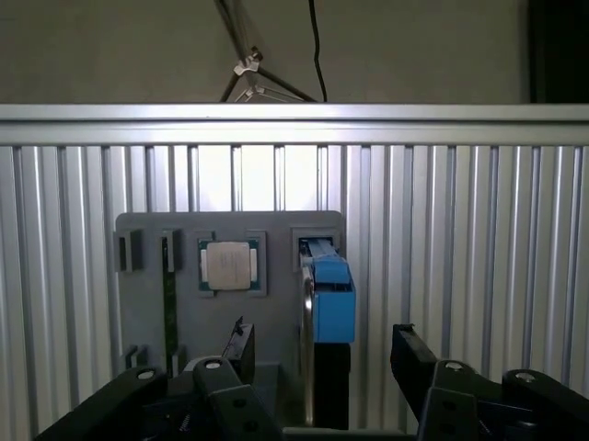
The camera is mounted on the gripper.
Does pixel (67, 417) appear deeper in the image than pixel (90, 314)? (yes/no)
no
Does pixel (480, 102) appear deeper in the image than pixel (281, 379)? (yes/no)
yes
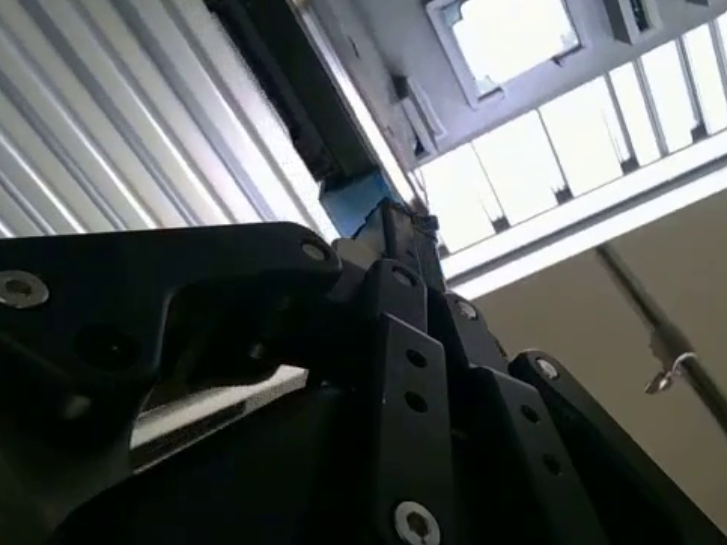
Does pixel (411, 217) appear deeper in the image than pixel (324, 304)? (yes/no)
yes
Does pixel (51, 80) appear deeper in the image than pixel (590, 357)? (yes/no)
no
